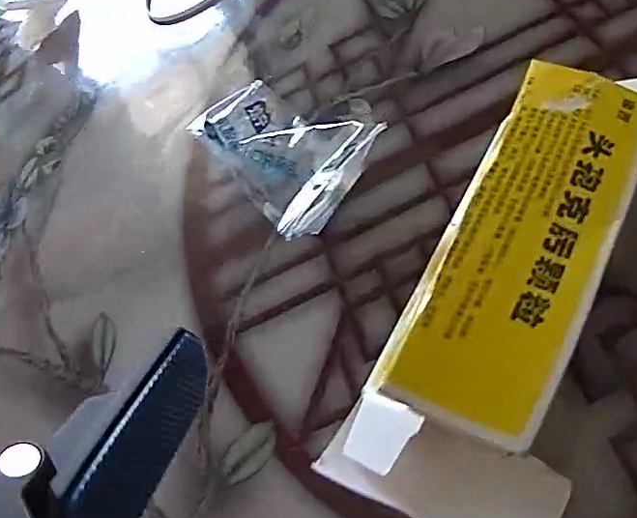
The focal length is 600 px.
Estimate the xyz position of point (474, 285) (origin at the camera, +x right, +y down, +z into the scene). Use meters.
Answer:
(0.038, 0.007, 0.143)

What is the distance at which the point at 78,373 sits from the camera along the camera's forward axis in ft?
0.85

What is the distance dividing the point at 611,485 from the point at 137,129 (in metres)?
0.29

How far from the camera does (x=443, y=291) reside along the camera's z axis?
0.14m

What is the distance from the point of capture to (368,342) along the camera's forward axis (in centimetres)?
20.4

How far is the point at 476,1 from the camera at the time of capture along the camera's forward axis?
0.840ft

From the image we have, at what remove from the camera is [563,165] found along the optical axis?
146 millimetres

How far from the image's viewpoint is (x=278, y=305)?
22.7cm

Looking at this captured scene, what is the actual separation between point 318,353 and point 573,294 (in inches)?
3.95

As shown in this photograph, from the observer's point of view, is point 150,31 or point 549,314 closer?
point 549,314

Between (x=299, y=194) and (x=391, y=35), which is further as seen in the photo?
(x=391, y=35)

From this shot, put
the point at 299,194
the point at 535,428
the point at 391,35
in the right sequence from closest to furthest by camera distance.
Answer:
the point at 535,428, the point at 299,194, the point at 391,35

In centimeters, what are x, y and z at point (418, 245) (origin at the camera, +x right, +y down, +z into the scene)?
(3.6, -0.5, 21.2)

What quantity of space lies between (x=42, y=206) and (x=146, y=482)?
11.16 inches

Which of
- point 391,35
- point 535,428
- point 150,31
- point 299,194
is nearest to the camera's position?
point 535,428

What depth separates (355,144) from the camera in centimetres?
21.1

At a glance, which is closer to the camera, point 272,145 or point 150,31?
point 272,145

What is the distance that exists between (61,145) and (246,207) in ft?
0.56

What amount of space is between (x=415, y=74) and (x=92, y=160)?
7.65 inches

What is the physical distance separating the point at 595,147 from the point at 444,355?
6.9 centimetres

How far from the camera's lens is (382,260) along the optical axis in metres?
0.22

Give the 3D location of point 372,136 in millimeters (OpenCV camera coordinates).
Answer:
(19, -43, 205)

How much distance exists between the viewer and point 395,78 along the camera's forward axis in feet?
0.84
